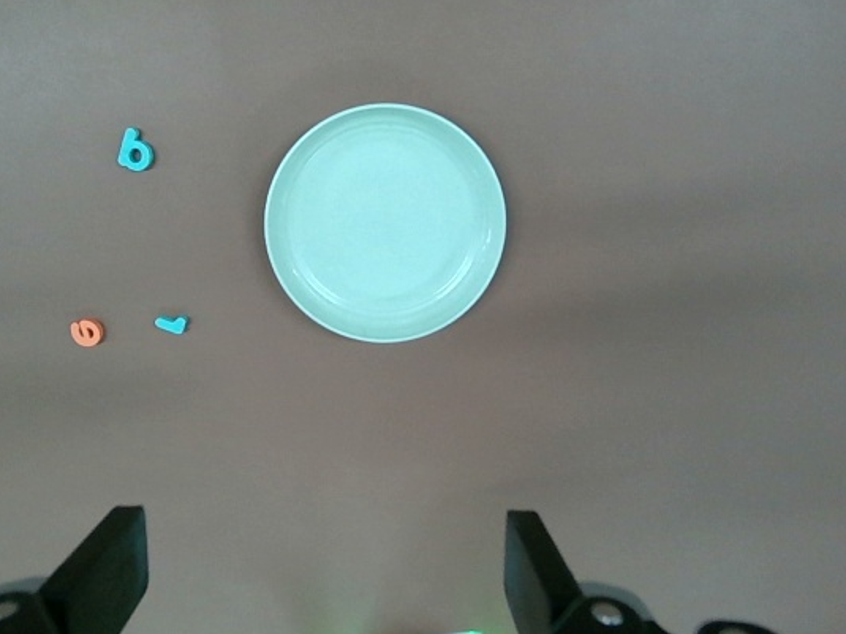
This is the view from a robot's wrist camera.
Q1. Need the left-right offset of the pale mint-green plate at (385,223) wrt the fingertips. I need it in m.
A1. 0.025 meters right

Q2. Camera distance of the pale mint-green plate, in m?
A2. 0.524 meters

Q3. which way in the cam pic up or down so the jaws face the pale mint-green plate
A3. up

